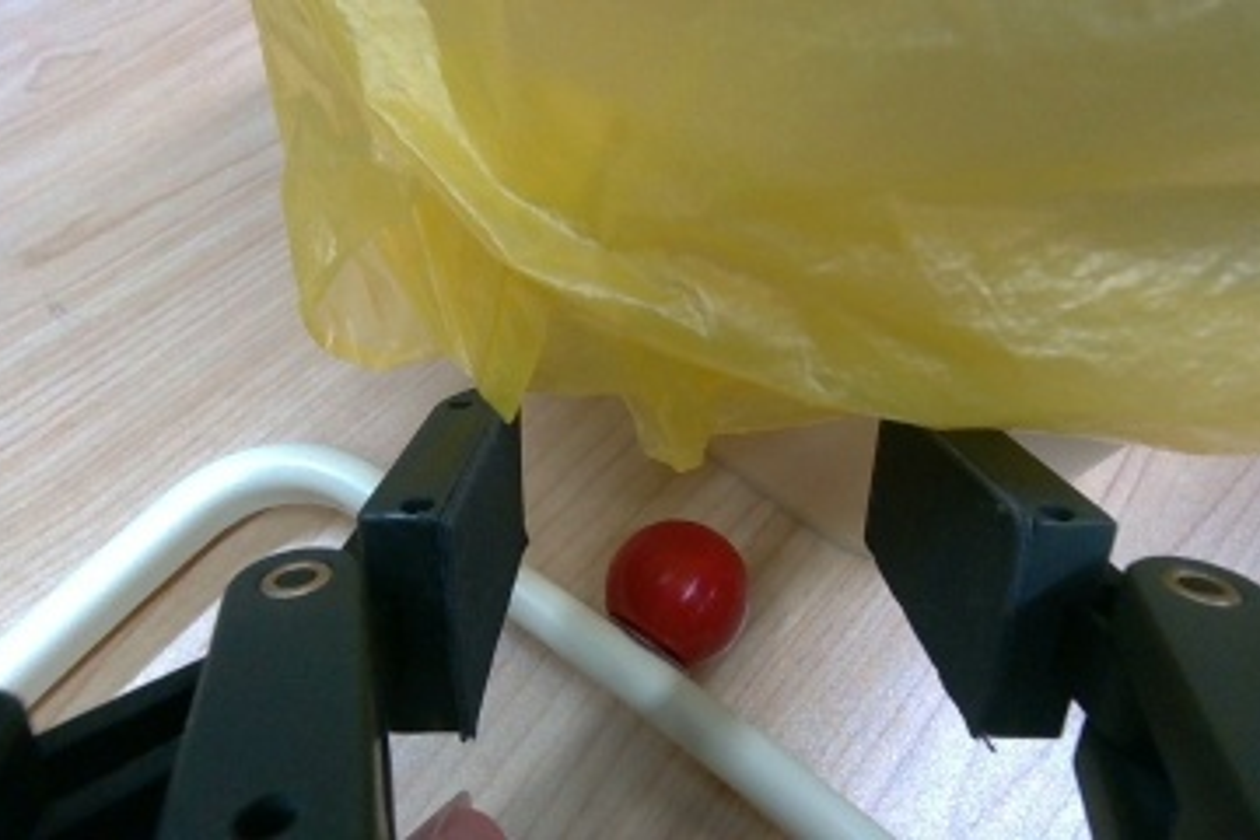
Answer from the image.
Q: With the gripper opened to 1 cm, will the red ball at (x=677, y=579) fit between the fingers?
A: Nope
